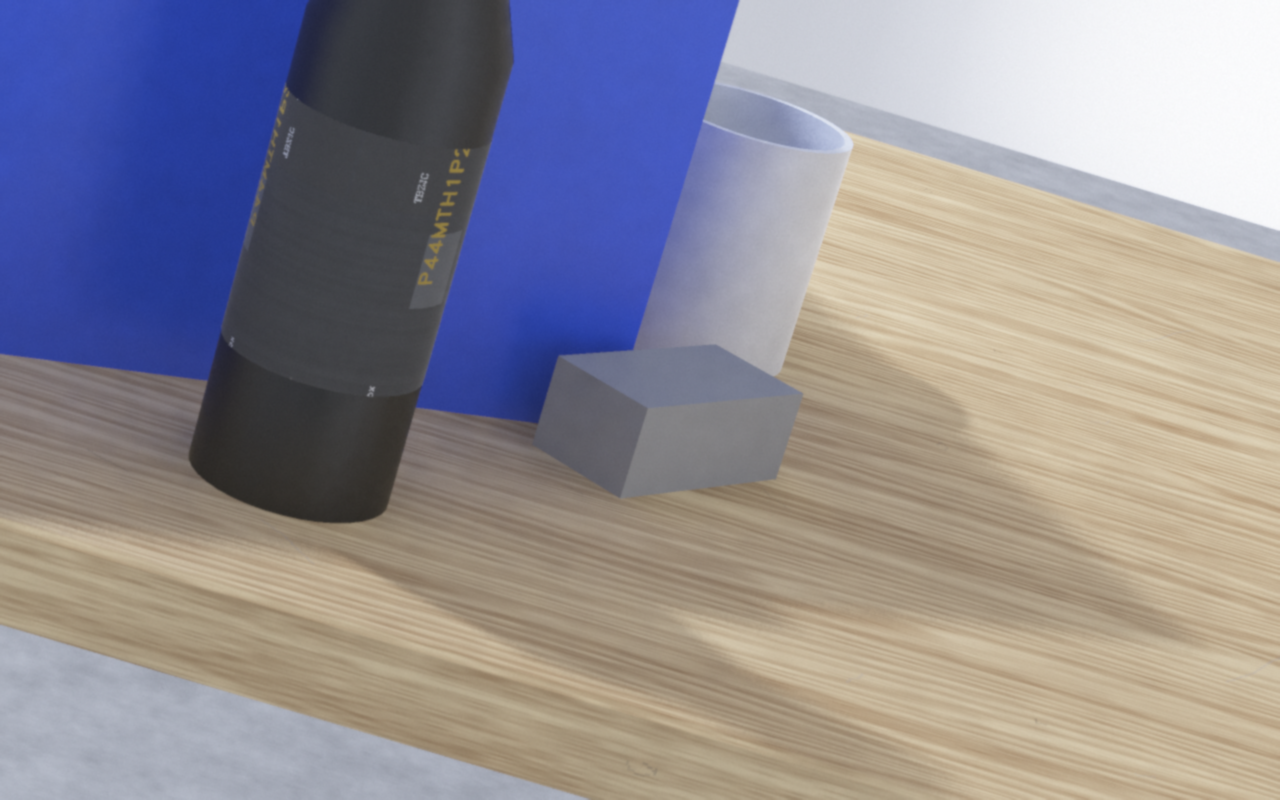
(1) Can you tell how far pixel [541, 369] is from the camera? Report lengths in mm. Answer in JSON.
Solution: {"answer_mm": 1073}
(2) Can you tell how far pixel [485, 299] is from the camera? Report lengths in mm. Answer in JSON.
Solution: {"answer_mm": 1055}
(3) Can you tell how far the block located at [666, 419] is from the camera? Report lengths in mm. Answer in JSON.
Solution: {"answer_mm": 1037}
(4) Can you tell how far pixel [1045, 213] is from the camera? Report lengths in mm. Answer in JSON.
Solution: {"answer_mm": 1558}
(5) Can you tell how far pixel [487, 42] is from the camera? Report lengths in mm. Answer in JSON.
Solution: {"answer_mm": 914}
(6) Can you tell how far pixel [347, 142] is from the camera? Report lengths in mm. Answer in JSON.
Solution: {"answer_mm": 911}
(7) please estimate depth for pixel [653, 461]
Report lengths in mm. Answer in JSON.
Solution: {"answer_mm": 1042}
